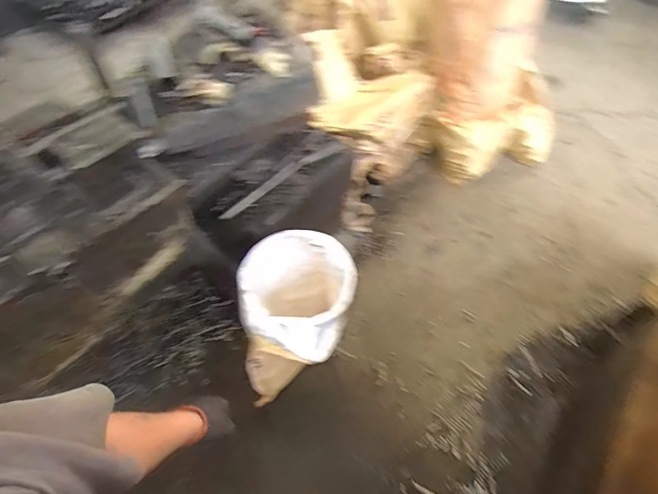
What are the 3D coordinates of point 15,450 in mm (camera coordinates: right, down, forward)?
(-210, 136, 268)

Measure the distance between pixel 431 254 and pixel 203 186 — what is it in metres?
1.15

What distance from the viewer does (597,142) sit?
6.594ft

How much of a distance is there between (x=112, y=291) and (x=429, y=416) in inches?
42.91

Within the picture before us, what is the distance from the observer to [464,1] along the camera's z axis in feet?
5.74

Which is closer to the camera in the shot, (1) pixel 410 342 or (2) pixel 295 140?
(2) pixel 295 140

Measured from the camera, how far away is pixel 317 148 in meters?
1.33

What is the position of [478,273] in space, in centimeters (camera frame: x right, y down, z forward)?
(65.4, 11.8, 174.9)

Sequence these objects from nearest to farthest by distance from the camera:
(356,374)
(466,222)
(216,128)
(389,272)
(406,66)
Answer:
(216,128) → (356,374) → (389,272) → (466,222) → (406,66)

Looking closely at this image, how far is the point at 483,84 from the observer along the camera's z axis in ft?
6.00

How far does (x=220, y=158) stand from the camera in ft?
3.39

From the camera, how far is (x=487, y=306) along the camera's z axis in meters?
1.69

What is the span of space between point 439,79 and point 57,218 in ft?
5.67

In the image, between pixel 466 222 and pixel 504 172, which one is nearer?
pixel 466 222

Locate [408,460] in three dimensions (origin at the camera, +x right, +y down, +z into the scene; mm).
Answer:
(261, 706, 1320)

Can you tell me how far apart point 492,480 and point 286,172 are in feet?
3.86

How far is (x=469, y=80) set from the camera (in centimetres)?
184.1

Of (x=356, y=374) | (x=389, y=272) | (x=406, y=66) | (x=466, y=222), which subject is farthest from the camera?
(x=406, y=66)

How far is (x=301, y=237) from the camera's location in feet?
3.88

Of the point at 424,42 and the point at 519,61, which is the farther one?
the point at 424,42

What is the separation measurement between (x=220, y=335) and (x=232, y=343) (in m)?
0.06

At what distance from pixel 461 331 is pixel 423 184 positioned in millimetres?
789

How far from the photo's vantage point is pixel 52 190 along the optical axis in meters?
0.75
